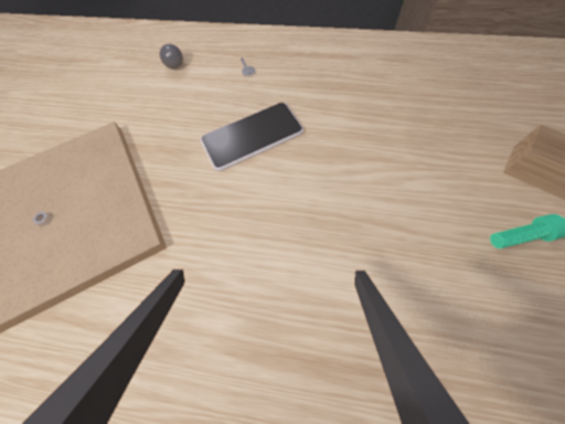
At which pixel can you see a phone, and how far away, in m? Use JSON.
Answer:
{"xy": [251, 136], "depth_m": 0.414}

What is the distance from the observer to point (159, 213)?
0.38 metres

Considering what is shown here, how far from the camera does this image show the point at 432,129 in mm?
411

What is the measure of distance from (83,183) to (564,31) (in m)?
1.64

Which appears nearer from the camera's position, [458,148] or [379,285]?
[379,285]

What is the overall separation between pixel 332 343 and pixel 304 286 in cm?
6.9

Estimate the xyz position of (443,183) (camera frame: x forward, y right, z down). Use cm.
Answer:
(37.4, 22.1, -3.9)

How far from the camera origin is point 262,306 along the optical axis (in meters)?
0.32

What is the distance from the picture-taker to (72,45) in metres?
0.54

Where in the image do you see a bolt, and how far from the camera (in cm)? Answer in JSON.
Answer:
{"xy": [536, 230], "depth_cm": 31.8}

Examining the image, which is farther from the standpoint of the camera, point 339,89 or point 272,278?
point 339,89

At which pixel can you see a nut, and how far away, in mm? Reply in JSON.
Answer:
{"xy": [40, 216], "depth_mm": 357}

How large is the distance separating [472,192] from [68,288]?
52.3 cm

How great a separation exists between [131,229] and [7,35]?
57.8 centimetres

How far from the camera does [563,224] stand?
12.26 inches

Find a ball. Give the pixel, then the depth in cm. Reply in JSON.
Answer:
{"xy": [171, 56], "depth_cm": 46.2}

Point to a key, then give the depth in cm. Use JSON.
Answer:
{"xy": [247, 70], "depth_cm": 47.9}

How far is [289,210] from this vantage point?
1.214 ft

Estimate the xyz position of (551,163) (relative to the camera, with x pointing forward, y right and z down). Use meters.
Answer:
(0.328, 0.324, -0.058)

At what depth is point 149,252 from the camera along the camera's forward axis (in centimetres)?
34.3

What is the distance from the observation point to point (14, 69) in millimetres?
518

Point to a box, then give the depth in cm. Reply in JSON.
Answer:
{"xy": [80, 228], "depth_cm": 35.2}

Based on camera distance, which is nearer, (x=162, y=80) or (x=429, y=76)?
(x=429, y=76)
